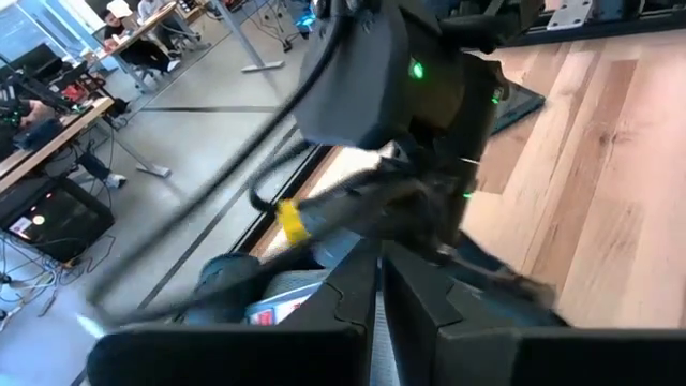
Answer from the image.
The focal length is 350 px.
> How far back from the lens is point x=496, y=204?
~41.4 cm
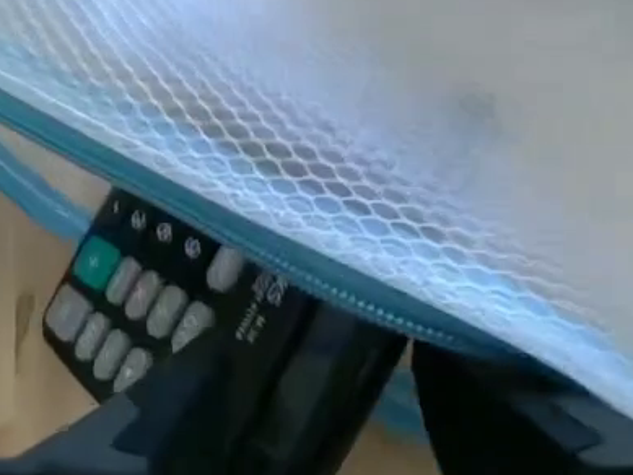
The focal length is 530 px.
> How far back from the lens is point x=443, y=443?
~9.2 cm
